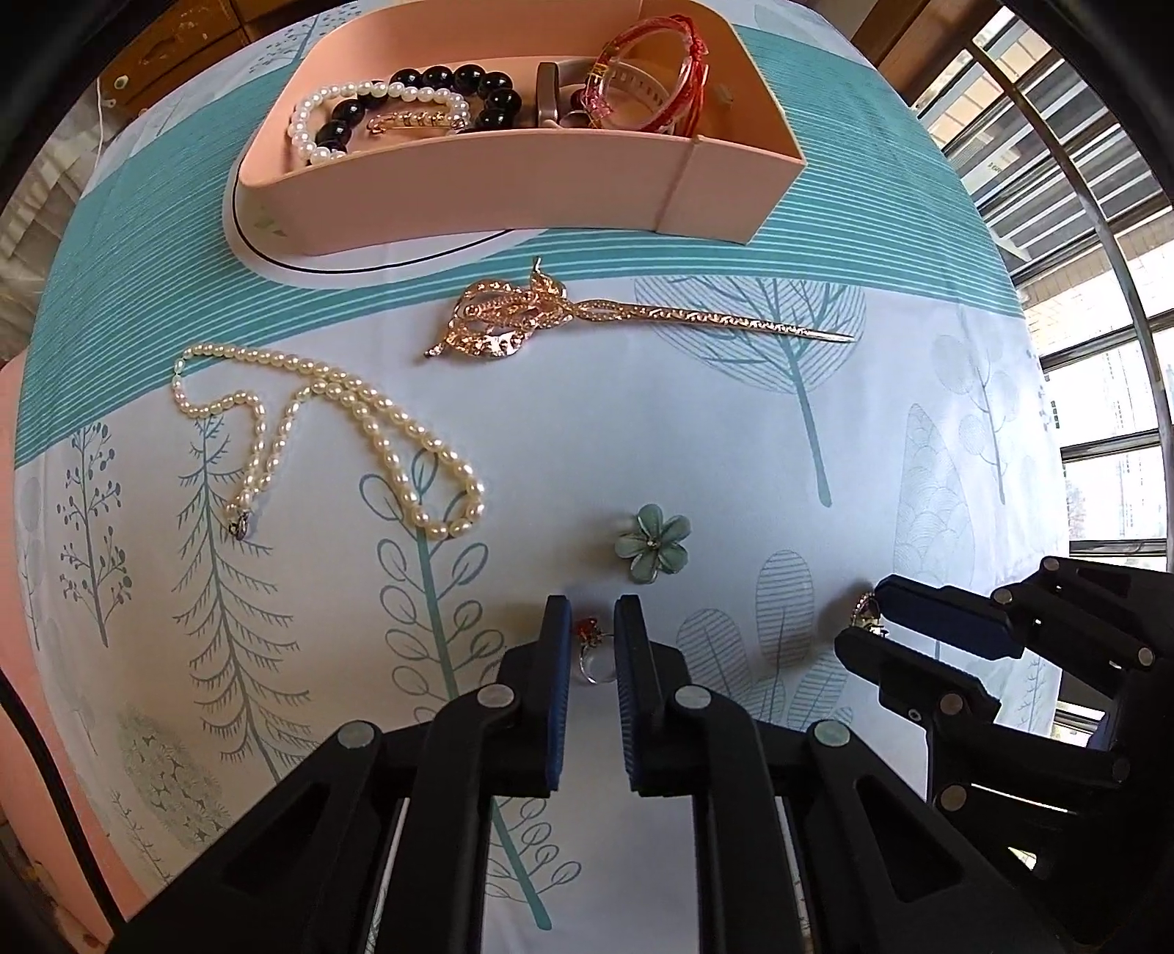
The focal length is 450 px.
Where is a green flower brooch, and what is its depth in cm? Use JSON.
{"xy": [651, 544], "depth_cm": 12.4}
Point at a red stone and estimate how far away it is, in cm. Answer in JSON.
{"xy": [593, 650], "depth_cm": 13.0}
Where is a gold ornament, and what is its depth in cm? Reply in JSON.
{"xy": [866, 613], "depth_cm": 13.0}
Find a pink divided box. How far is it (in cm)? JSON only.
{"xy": [514, 191], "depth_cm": 11.5}
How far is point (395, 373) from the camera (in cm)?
13.0
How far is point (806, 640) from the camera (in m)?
0.136
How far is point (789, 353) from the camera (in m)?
0.142
